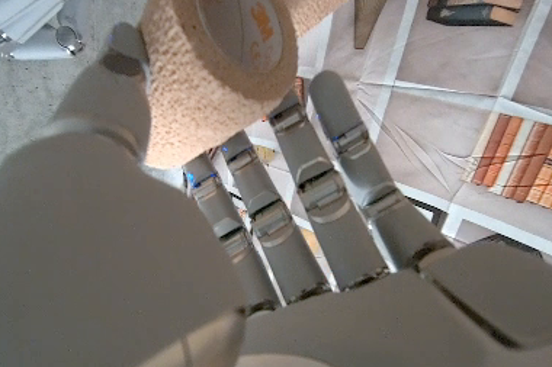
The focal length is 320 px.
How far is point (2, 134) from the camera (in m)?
0.718
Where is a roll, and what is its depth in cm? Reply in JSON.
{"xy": [215, 22], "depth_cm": 9.8}
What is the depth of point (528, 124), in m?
0.462
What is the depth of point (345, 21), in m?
0.608
